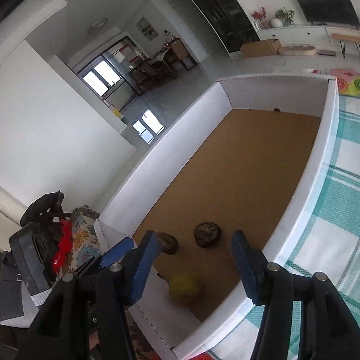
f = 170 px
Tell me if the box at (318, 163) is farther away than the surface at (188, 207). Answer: no
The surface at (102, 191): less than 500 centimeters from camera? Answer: yes
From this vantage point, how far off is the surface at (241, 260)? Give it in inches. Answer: About 3 inches.
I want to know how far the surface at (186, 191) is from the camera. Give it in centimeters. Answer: 36 centimeters from the camera.
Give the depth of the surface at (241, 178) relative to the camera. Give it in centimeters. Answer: 29 centimeters or so.
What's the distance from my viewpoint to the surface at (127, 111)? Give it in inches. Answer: About 165 inches from the camera.
